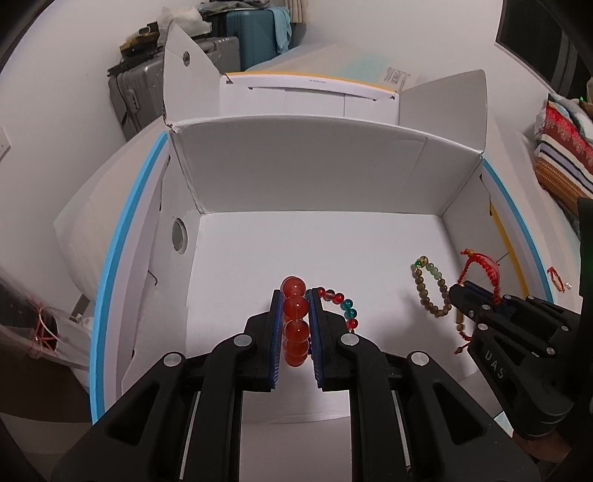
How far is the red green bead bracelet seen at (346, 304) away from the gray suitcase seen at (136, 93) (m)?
0.714 m
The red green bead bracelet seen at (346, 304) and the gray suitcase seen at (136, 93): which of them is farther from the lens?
the gray suitcase
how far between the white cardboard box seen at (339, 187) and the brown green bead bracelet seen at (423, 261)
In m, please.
0.127 m
